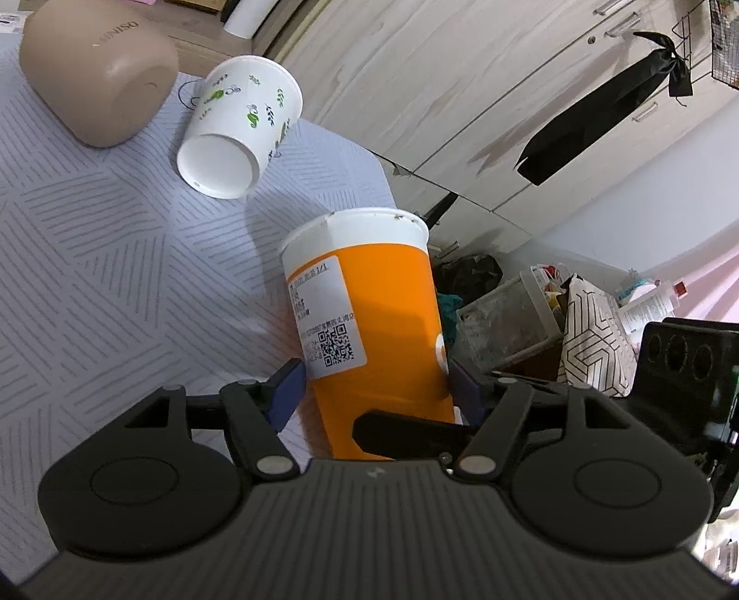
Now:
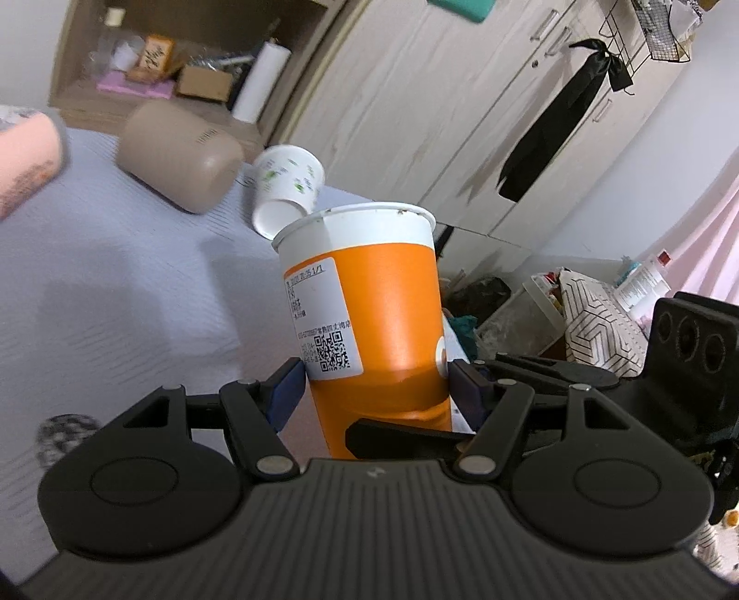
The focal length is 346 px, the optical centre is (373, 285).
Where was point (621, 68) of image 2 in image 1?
[685, 75]
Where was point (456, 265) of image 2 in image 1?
[451, 235]
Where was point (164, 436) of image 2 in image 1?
on the gripper
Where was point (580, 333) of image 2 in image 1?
[579, 355]
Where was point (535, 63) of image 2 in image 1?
[591, 40]
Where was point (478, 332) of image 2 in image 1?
[461, 313]
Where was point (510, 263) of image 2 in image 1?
[508, 244]
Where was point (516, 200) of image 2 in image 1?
[536, 182]
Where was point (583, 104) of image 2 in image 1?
[635, 100]
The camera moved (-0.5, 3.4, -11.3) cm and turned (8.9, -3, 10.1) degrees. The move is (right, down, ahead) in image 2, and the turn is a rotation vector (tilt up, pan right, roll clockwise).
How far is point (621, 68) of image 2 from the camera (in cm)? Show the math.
Match in image 1: (685, 75)
Lens distortion: too large to triangulate
Depth ≈ 51.8 cm
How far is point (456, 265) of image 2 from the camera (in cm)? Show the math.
Match in image 1: (451, 235)
Lens distortion: small
Corrected for the turn = (451, 235) rotated by (-8.9, 3, -10.1) degrees = (464, 274)
Disparity in y = 274 − 265 = 9 px, too small to triangulate
Depth ≈ 117.7 cm
